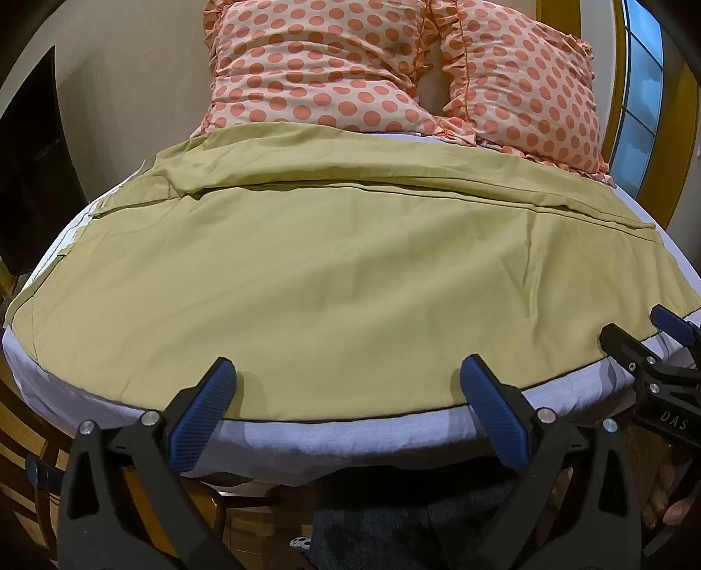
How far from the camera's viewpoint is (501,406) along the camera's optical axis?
0.238 ft

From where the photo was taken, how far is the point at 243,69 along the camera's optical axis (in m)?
0.34

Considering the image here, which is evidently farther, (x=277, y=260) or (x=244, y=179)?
(x=244, y=179)

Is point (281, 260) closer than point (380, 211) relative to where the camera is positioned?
Yes

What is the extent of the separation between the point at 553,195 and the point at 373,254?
0.797ft

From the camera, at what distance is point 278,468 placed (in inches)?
4.16

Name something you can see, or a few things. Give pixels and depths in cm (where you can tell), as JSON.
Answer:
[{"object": "pale lavender sheet", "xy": [333, 439], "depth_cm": 9.5}, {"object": "dark panel", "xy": [31, 167]}]

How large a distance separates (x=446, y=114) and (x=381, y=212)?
0.42 metres

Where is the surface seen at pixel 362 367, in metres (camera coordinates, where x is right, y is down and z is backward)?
(0.006, 0.035, -0.114)

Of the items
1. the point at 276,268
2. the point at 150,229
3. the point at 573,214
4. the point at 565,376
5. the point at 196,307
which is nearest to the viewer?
the point at 565,376

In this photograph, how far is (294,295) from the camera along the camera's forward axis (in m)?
0.14

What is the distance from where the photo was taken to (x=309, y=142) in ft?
1.10

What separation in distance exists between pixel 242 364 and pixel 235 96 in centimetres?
45.3

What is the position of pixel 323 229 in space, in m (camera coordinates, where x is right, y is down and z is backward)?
(-0.018, -0.040, -0.186)

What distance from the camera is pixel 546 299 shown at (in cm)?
13.8

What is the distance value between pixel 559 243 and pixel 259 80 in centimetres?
48.7

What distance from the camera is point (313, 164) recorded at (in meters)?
0.23

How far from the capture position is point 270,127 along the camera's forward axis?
13.41 inches
